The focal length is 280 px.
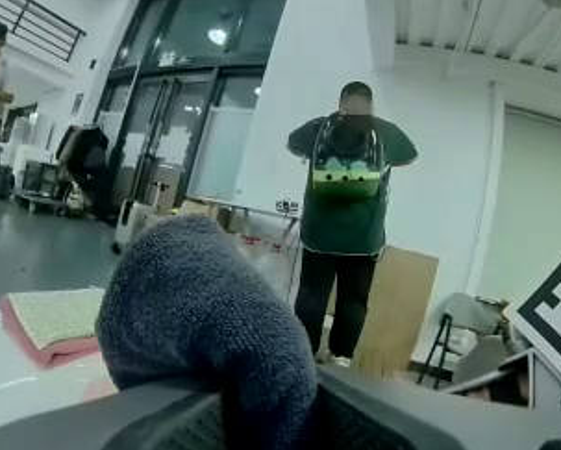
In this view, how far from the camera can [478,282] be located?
2290 mm

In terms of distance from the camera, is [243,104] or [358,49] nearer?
[358,49]

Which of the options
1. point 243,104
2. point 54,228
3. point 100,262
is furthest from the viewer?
point 243,104

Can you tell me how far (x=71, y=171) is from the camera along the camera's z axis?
3.590 metres

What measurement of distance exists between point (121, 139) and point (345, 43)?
11.938 ft

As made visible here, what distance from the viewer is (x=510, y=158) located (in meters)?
2.288

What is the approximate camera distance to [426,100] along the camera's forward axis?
2.471 meters

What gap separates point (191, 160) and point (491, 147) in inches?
135.27

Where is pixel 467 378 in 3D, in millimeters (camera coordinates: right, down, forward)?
(674, 548, 831)

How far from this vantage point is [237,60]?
11.512 feet

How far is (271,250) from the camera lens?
2.156 metres

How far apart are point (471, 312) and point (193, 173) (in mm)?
3476

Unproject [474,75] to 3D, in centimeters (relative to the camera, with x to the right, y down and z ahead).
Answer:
(189.9, -146.9, 226.9)

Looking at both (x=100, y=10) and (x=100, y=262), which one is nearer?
(x=100, y=262)

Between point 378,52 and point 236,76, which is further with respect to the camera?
point 236,76

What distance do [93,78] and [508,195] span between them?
249.59 inches

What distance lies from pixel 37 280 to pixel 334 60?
3275 millimetres

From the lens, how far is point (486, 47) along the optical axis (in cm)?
212.4

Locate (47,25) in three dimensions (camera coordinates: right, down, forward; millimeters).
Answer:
(-4464, -3912, 3790)

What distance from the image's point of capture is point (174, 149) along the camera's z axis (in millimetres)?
3752

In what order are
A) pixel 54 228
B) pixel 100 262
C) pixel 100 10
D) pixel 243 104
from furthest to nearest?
pixel 100 10, pixel 243 104, pixel 54 228, pixel 100 262

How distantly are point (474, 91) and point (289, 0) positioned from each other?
247.5 centimetres

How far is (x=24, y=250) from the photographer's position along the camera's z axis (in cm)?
174.9
